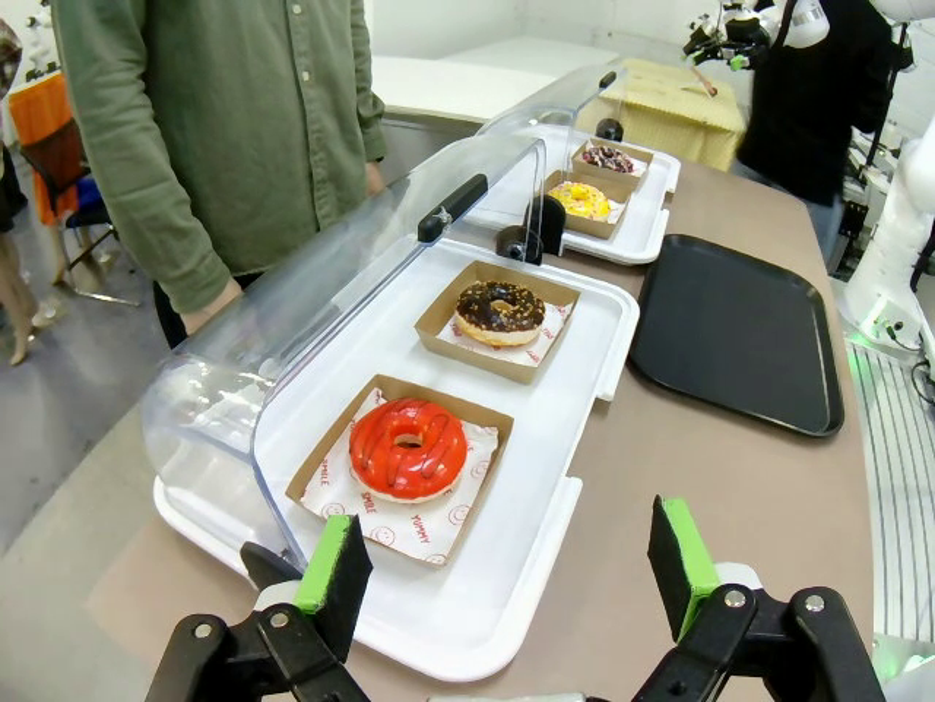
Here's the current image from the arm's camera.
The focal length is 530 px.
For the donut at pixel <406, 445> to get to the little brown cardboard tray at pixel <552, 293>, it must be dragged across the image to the right.
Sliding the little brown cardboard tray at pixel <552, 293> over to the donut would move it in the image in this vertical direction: down.
